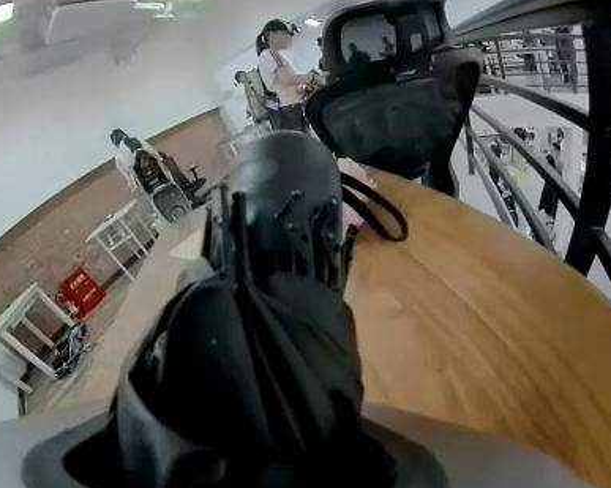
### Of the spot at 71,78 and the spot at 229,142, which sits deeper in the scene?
The spot at 229,142.

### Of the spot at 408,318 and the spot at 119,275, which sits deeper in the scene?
The spot at 119,275.

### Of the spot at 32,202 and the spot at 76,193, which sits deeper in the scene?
The spot at 76,193.

